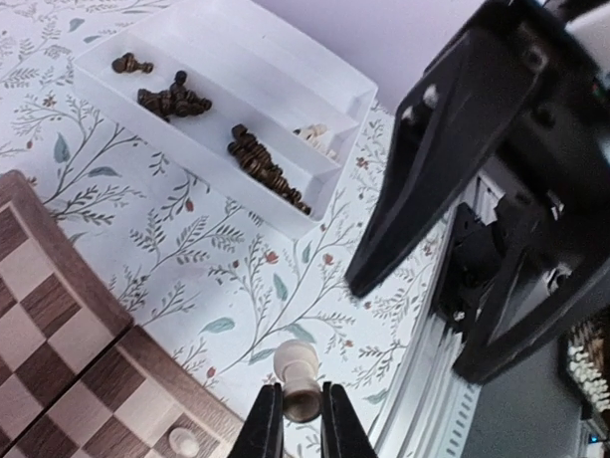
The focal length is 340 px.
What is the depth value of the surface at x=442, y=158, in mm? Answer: 78
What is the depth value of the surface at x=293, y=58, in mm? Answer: 423
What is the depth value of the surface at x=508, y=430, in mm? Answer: 327
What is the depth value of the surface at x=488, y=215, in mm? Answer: 501
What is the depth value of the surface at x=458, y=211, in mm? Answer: 447
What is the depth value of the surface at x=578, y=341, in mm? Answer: 492
